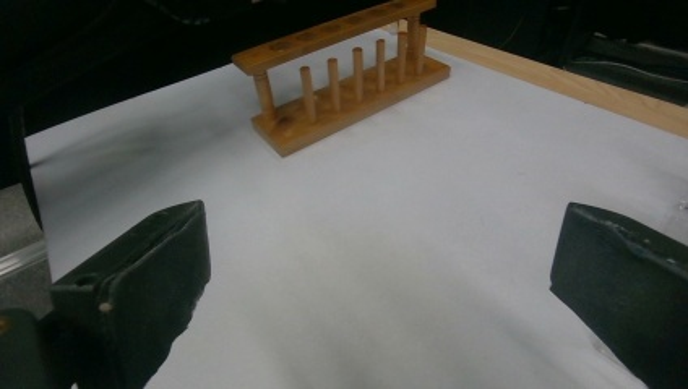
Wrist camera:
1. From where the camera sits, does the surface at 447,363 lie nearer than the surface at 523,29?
Yes.
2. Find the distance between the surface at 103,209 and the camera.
31.7 centimetres.
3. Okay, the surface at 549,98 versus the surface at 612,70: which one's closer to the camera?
The surface at 549,98.
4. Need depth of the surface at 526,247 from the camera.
25.5 centimetres.
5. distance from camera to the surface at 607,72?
159.7 centimetres.
